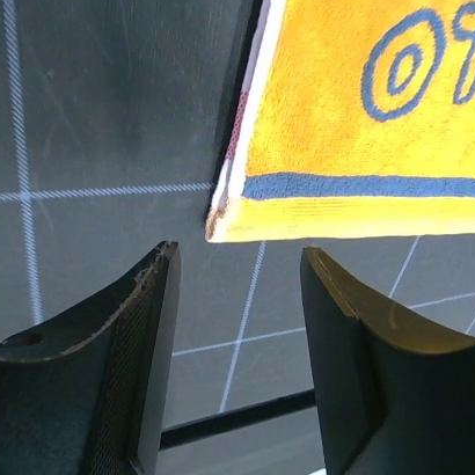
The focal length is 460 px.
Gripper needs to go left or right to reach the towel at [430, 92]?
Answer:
right
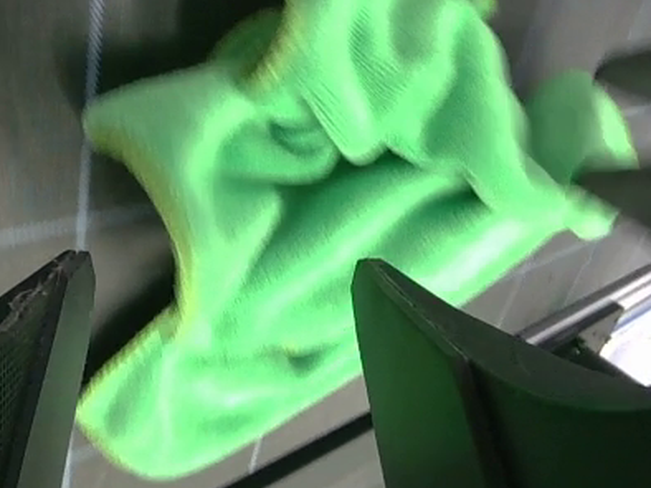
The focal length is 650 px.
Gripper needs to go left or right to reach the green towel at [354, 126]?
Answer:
right
